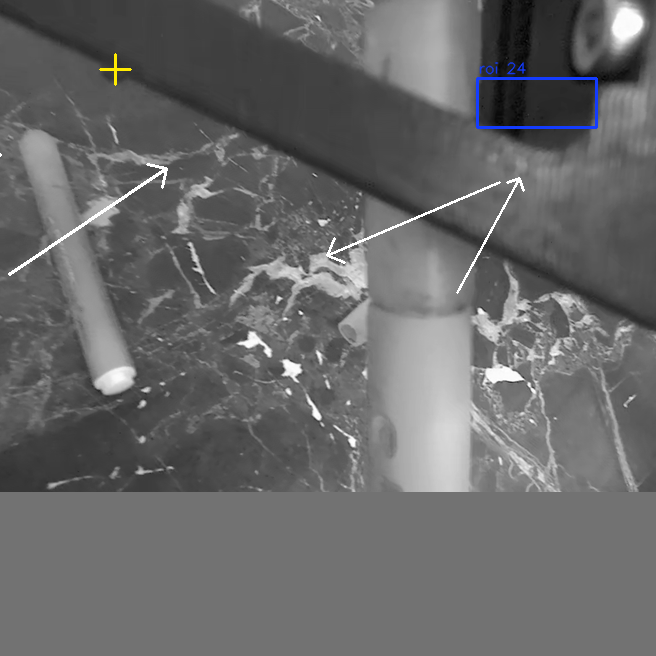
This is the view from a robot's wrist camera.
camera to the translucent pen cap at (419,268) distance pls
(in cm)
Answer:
I'd say 6 cm.
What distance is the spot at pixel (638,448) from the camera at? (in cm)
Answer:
Around 29 cm.
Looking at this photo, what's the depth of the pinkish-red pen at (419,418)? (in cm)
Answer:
Roughly 6 cm from the viewpoint.
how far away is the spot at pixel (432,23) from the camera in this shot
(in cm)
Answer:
6 cm from the camera.
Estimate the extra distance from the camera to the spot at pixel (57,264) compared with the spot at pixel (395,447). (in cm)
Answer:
Around 19 cm, I think.
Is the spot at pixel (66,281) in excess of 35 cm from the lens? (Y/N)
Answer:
N.
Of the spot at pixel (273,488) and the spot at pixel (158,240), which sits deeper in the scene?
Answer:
It's the spot at pixel (158,240).
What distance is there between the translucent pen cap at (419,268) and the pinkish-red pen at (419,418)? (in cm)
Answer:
Approximately 2 cm.
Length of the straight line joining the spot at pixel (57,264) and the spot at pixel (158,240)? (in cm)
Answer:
The distance is about 5 cm.
